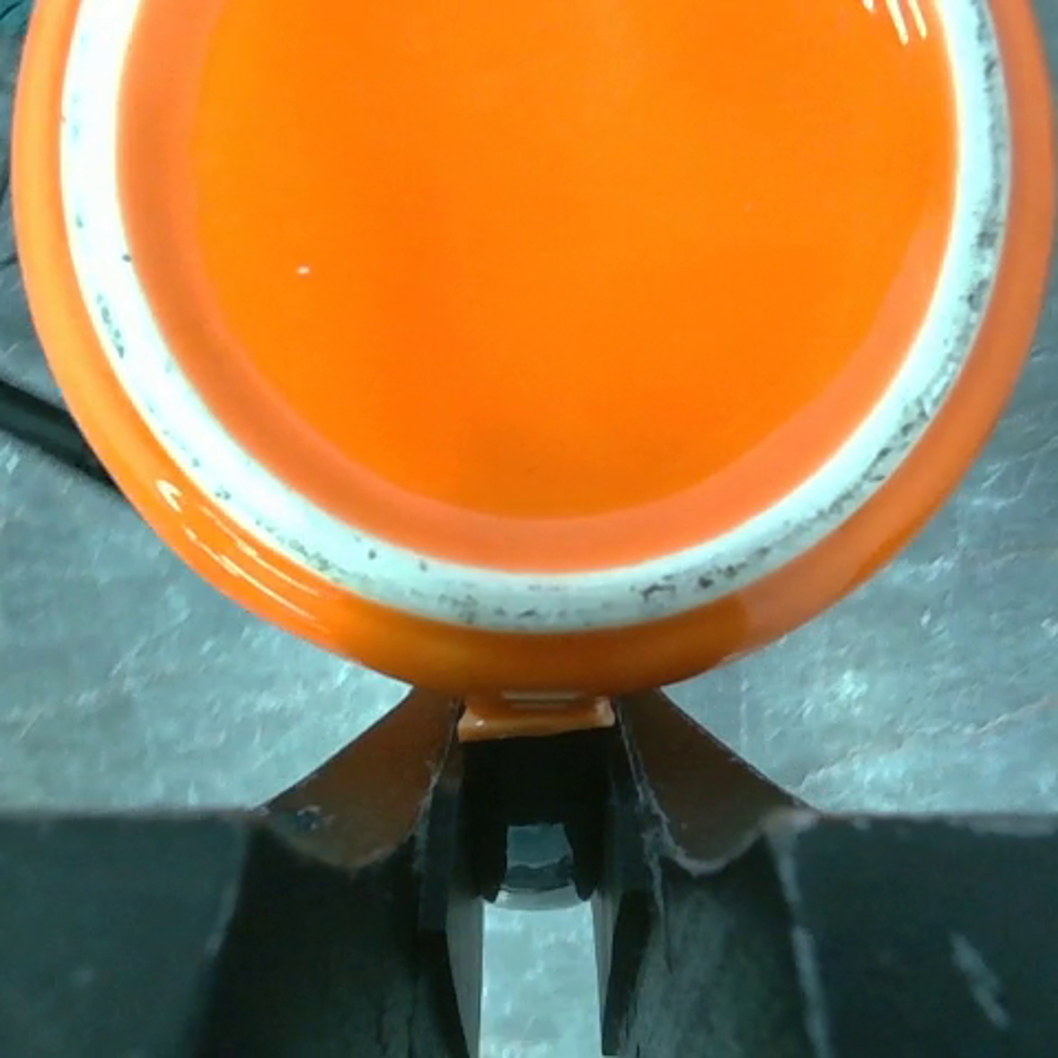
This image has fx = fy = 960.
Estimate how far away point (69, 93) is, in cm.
8.5
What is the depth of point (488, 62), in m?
0.093
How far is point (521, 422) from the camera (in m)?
0.093
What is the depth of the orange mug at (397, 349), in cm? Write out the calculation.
Physical span ≈ 9.2 cm
Opposite edges: (45, 349), (1026, 349)
Span in pixels = 1026 - 45 = 981 px
Depth = focal length * physical span / span in pixels = 960 * 9.2 / 981 = 9.0 cm
